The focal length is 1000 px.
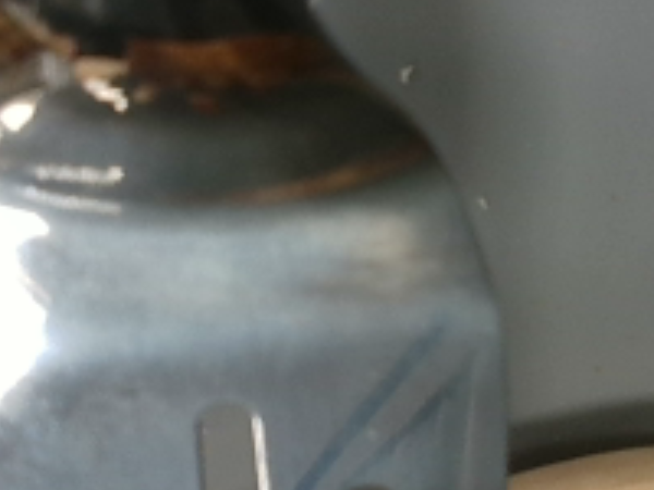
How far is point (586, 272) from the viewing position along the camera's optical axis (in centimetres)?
14.5

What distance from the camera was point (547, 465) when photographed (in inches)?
6.17

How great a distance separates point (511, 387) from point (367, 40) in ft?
0.188

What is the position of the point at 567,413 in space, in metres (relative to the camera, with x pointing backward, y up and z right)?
(-0.154, -0.026, 0.037)

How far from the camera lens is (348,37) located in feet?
0.422

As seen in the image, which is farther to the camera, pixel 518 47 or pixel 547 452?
pixel 547 452

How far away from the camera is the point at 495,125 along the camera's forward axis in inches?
5.33

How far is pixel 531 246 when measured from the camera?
14.3 cm

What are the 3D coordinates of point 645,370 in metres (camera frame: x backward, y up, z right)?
(-0.153, -0.019, 0.049)

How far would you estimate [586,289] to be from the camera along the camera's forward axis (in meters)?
0.146

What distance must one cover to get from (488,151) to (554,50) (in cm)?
1.6

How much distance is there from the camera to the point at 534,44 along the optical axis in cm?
13.2

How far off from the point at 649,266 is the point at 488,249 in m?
0.025

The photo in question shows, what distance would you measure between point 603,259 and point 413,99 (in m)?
0.038

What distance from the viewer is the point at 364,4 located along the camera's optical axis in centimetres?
12.7

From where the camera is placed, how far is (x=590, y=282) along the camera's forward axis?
0.146m

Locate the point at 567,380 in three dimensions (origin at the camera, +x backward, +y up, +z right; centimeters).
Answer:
(-15.2, -2.1, 3.7)

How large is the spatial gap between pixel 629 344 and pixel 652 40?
0.046 meters
